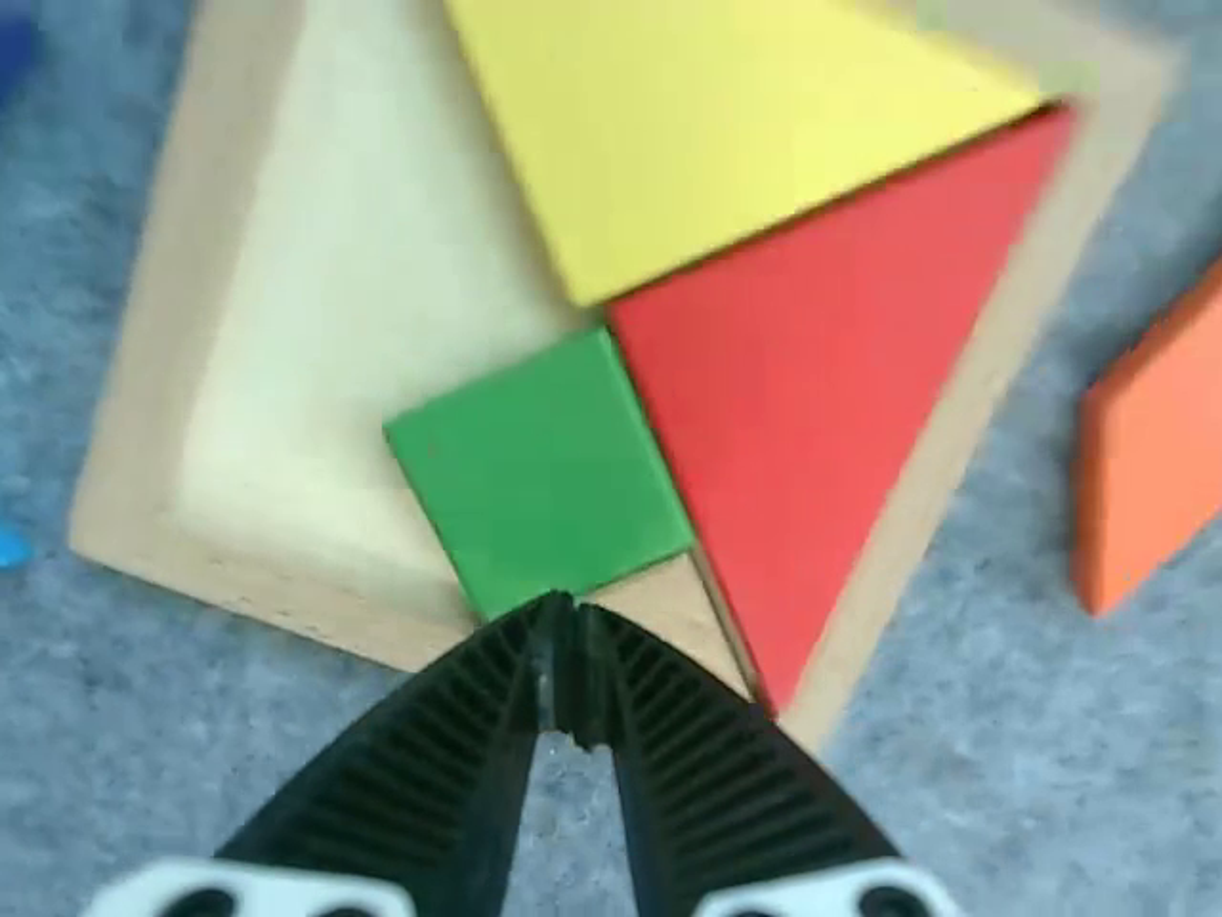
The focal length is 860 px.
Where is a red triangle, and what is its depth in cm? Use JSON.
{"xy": [823, 402], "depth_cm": 12.5}
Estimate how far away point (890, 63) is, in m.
0.114
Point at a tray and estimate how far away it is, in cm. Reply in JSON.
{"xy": [153, 383], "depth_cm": 12.6}
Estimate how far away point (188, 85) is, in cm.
11.6
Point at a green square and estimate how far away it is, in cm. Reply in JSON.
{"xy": [547, 470], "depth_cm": 12.6}
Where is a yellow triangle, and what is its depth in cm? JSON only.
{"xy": [726, 134], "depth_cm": 11.6}
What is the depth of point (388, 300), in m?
0.126
